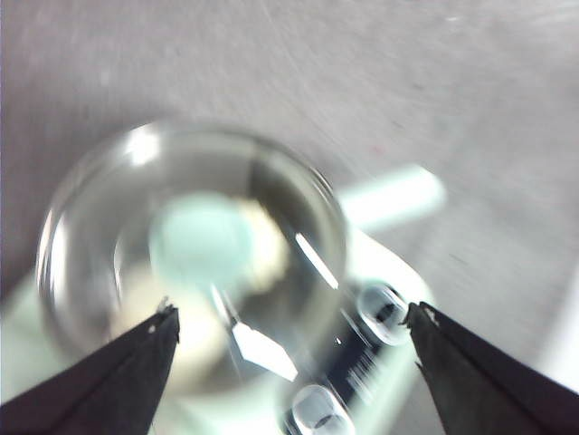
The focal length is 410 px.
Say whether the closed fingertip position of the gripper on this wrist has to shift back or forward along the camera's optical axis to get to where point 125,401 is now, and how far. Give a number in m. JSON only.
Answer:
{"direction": "back", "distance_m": 0.031}

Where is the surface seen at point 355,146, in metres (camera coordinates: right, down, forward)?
(0.059, -0.071, 0.410)

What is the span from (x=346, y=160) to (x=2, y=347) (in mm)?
305

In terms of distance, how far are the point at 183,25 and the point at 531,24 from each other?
1.320 feet

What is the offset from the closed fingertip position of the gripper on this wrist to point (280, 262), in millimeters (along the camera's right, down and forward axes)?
(-10, -3, 122)

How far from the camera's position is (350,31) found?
0.44 metres

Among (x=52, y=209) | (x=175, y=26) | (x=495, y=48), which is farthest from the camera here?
(x=495, y=48)

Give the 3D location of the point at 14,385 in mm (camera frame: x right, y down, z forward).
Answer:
(-160, 95, 233)

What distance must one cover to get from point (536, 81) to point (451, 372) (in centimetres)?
48.3

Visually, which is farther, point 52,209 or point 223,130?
point 223,130

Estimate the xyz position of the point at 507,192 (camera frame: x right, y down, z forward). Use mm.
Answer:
(219, -26, 427)

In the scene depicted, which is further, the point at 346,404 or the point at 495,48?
the point at 495,48

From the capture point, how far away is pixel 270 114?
0.40 metres

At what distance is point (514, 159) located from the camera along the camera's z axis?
17.26 inches

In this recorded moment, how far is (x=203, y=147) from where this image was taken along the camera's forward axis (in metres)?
0.24

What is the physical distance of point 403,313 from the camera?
0.30 m

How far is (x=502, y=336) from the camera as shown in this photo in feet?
1.27

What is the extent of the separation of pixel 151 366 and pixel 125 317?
0.441ft

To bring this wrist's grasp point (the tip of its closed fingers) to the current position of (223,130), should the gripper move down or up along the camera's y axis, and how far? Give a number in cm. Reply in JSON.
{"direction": "up", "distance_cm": 8.0}

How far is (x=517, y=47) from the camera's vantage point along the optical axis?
0.48m

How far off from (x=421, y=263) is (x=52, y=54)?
0.39m

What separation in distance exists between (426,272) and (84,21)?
40.0cm

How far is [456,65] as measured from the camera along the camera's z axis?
17.94 inches

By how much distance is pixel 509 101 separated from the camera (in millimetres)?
457

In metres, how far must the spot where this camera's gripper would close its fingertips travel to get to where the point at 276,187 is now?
0.13

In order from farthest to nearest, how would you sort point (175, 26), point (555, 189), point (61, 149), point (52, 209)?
1. point (555, 189)
2. point (175, 26)
3. point (61, 149)
4. point (52, 209)

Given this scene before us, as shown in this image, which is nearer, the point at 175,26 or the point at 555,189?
the point at 175,26
